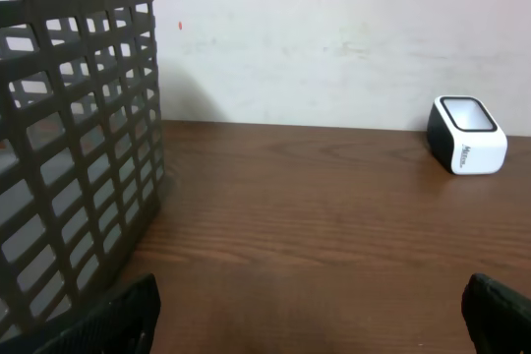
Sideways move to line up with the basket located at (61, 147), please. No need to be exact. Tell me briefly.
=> Around 15 cm to the left.
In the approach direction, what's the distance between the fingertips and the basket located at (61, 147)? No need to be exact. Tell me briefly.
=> Around 11 cm to go.
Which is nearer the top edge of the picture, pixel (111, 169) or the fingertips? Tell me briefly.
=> Pixel (111, 169) is nearer the top of the picture than the fingertips.
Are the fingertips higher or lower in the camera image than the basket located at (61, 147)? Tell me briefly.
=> The fingertips are lower in the camera image.
